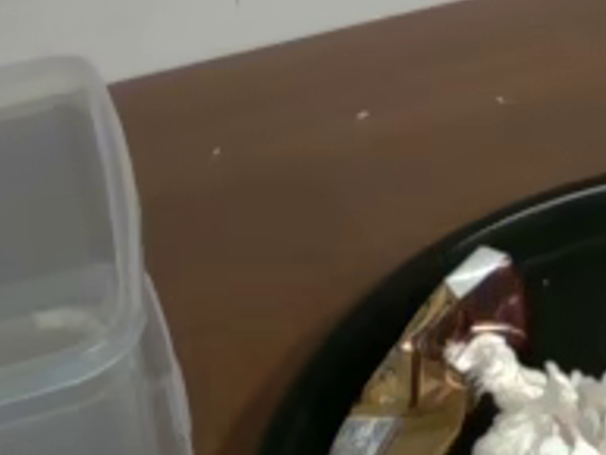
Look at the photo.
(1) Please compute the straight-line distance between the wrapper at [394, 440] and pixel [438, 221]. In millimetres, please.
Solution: Around 155 mm.
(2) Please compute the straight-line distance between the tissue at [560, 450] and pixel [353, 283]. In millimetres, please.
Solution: Around 152 mm.
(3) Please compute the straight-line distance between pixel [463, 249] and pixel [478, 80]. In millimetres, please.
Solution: Around 192 mm.
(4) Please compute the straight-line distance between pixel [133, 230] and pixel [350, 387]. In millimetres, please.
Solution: Around 108 mm.
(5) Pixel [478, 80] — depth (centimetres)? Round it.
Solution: Around 55 cm.
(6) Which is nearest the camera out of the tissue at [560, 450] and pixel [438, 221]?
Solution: The tissue at [560, 450].
